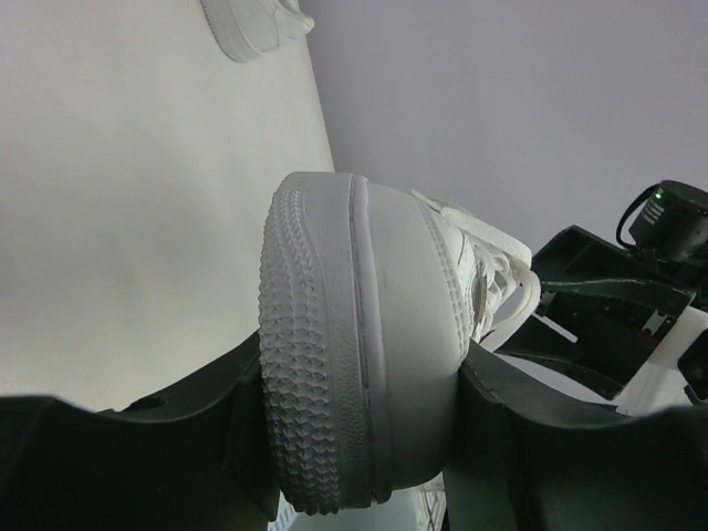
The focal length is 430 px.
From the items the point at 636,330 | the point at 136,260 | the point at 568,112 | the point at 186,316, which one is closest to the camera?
the point at 636,330

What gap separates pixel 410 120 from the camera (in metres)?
0.813

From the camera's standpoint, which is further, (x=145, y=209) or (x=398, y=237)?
(x=145, y=209)

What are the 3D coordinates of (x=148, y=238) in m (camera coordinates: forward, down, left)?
(0.387, -0.025, 0.190)

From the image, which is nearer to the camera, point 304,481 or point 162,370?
point 304,481

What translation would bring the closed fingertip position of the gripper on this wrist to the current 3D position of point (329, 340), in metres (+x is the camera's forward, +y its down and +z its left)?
(-0.053, -0.003, 0.008)

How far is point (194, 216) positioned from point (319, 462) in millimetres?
398

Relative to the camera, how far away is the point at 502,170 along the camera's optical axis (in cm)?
77.3

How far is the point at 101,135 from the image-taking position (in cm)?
35.7

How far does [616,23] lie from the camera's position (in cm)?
67.4

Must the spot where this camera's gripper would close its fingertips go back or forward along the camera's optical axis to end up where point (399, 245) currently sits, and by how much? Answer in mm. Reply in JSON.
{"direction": "back", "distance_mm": 39}

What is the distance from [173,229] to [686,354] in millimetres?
450

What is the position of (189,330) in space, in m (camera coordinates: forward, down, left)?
(0.416, 0.062, 0.164)

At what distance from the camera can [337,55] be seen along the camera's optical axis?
2.742ft

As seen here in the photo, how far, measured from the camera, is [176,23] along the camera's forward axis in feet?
1.536

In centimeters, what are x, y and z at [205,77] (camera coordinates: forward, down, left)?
(50.1, -22.0, 18.0)

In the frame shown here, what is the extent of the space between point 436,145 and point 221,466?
2.616ft

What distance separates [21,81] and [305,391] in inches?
13.73

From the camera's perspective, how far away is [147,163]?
1.313ft

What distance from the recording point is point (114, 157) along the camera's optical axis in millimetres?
367

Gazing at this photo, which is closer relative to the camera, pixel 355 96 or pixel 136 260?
pixel 136 260

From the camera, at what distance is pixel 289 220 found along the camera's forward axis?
108 mm

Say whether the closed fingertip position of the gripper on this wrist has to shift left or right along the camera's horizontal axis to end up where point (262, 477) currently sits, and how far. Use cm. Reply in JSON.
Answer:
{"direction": "left", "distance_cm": 2.2}

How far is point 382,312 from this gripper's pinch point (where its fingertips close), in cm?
5.0

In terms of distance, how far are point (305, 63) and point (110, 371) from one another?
0.640 meters

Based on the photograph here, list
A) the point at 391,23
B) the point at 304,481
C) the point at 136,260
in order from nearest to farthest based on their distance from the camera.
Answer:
the point at 304,481 → the point at 136,260 → the point at 391,23

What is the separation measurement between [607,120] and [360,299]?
0.768 meters
